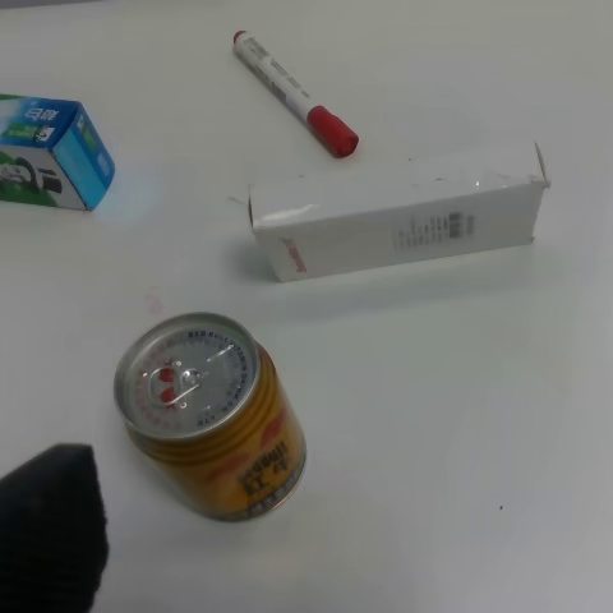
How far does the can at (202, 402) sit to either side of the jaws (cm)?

left: 8.1

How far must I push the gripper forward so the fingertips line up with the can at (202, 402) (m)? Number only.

0.177

